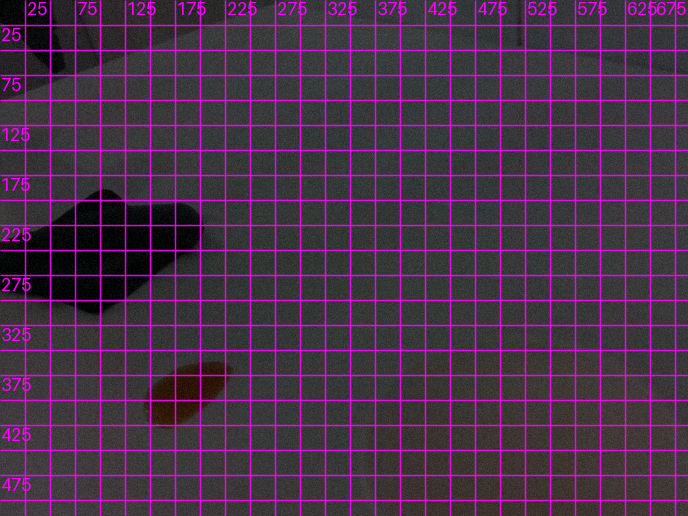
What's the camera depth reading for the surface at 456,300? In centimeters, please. Its depth is about 31.8 centimetres.
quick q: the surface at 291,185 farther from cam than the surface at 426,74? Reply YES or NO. NO
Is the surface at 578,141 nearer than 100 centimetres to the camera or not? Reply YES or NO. YES
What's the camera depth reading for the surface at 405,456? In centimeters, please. The depth is 24.8 centimetres.
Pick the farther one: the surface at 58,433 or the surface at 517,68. I think the surface at 517,68.
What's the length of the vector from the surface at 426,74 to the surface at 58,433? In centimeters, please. The distance is about 42.0 centimetres.
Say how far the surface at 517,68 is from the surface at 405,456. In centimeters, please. The distance is about 40.3 centimetres.
